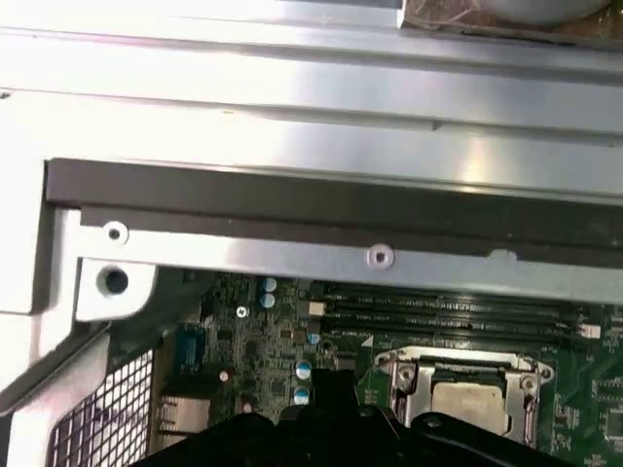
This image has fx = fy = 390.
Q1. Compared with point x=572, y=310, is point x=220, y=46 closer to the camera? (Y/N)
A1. N

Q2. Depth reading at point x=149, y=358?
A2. That's 18.0 cm.

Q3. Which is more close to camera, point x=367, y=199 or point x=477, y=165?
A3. Point x=367, y=199, it seems.

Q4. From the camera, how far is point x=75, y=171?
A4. The depth is 7.2 cm.

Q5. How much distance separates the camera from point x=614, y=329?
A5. About 22.0 cm.

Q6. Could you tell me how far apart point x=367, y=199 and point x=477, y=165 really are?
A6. The distance is about 20.9 cm.

